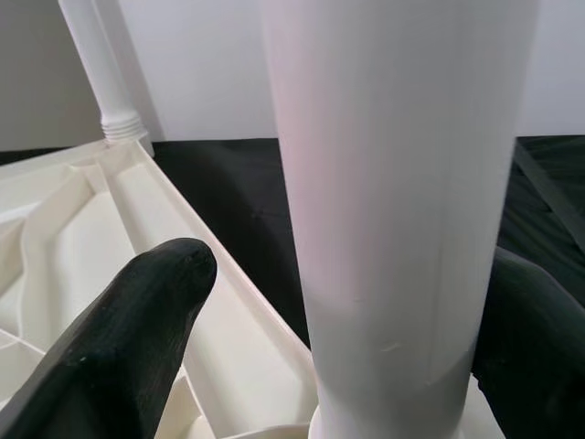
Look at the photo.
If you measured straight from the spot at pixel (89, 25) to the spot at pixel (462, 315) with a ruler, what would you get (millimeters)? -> Approx. 481 mm
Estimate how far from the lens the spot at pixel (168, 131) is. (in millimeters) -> Approx. 445 mm
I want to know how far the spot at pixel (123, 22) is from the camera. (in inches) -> Approx. 15.4 in
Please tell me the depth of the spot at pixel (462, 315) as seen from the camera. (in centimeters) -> Approx. 6.3 cm
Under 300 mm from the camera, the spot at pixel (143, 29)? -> No
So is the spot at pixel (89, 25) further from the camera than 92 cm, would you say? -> No
